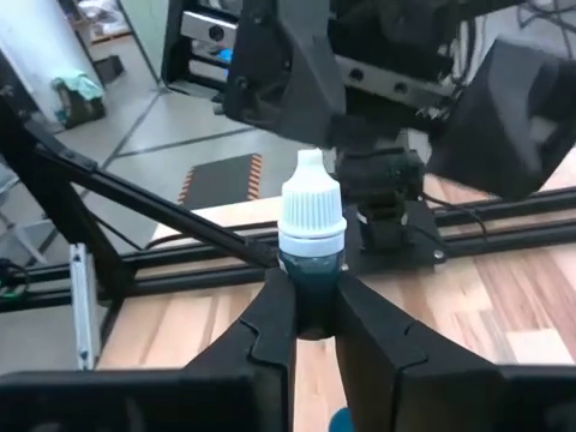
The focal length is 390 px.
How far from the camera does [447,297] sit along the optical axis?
0.426 meters

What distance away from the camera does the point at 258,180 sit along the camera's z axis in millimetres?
2350

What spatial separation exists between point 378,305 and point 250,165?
2.421 m

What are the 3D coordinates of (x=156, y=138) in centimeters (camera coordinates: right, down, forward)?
(-111.3, -65.4, 324.7)

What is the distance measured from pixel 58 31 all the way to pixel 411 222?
426.2 centimetres

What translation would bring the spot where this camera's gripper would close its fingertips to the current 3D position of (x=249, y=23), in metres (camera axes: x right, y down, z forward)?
(-0.021, -0.091, 0.035)

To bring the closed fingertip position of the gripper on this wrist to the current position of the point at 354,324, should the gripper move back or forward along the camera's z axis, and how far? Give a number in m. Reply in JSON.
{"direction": "back", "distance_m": 0.030}

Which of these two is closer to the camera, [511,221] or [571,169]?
[511,221]

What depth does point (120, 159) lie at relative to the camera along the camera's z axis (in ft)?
10.138

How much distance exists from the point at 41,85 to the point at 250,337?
4537 millimetres

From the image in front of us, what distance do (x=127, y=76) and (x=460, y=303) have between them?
208.77 inches

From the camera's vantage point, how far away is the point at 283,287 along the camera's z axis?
0.306ft

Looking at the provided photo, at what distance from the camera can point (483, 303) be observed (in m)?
0.410

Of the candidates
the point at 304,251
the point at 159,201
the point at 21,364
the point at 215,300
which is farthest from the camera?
the point at 21,364

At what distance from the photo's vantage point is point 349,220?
514mm

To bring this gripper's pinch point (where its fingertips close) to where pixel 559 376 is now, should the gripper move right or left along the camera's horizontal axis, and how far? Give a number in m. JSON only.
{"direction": "right", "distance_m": 0.018}

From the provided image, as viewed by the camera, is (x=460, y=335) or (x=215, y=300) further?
(x=215, y=300)

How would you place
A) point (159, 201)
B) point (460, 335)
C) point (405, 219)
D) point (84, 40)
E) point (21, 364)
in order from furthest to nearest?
point (84, 40) → point (21, 364) → point (405, 219) → point (159, 201) → point (460, 335)

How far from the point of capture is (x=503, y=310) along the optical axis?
399 mm

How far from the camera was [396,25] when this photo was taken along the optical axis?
0.164 meters

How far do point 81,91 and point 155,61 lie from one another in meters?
0.896

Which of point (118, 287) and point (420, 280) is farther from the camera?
point (118, 287)

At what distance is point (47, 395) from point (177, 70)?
164mm

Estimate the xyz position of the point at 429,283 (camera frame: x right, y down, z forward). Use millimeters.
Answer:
(159, 77, 444)

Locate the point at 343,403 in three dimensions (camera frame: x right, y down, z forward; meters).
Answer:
(0.052, 0.175, 0.361)

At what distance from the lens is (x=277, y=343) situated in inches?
2.58

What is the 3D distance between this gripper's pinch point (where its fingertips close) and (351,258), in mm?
366
